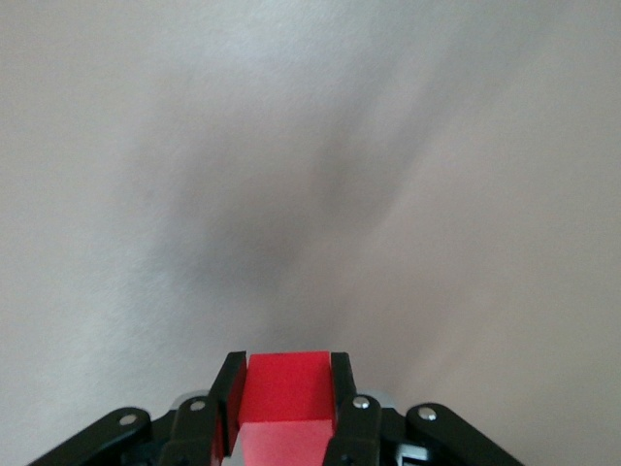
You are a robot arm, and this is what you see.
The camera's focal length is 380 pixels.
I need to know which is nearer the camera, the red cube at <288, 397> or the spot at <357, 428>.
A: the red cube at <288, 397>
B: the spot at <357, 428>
B
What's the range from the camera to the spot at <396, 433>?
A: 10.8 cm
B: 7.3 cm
A
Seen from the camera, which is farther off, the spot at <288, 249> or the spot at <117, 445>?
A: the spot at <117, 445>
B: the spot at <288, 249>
B
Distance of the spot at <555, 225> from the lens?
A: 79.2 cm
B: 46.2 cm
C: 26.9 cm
C
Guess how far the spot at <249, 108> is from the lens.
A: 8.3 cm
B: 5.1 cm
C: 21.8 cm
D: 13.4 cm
C
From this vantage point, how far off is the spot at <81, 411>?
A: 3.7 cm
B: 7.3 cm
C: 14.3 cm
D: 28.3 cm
D
